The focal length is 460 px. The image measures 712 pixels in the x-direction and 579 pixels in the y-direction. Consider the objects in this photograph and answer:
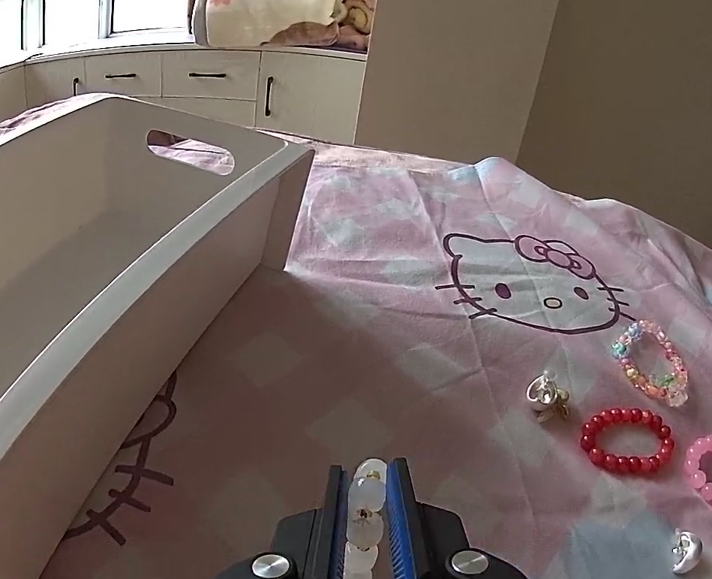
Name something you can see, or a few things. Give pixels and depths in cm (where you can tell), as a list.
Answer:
- white box [106,324]: 13.5 cm
- white bead bracelet [363,520]
- pink bracelet [704,448]

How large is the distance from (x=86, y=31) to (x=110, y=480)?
262.4 cm

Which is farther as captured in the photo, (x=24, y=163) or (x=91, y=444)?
(x=24, y=163)

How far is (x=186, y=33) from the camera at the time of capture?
1.58 m

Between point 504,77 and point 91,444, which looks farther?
point 504,77

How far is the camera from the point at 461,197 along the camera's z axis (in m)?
0.47

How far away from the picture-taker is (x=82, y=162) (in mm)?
300

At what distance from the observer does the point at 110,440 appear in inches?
7.17

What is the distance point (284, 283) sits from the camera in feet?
1.08

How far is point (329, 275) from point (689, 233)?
3.995 feet

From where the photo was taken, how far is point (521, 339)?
0.30 m

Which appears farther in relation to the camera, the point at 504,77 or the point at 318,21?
the point at 318,21

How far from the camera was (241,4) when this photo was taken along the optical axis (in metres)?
1.19

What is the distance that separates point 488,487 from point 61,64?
1940mm

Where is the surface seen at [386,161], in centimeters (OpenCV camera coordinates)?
(3.6, -15.5, 54.4)

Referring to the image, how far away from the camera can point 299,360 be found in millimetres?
267

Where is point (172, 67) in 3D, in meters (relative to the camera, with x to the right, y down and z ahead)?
(-0.604, -0.769, 1.343)

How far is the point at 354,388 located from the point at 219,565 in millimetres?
124
